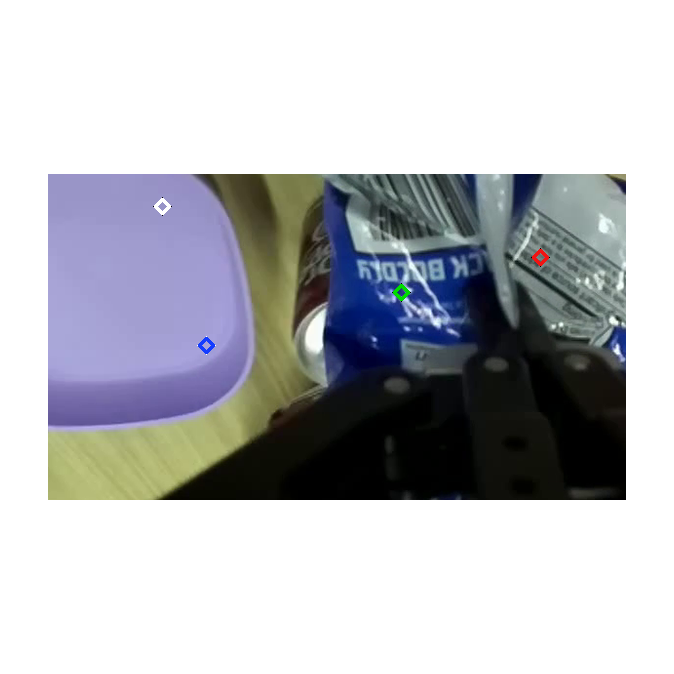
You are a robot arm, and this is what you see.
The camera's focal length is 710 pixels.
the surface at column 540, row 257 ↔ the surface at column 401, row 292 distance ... 31 millimeters
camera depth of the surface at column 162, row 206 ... 391 millimeters
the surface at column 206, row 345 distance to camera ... 451 millimeters
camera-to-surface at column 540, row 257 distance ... 151 millimeters
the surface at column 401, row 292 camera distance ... 155 millimeters
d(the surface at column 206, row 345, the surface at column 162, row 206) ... 98 millimeters
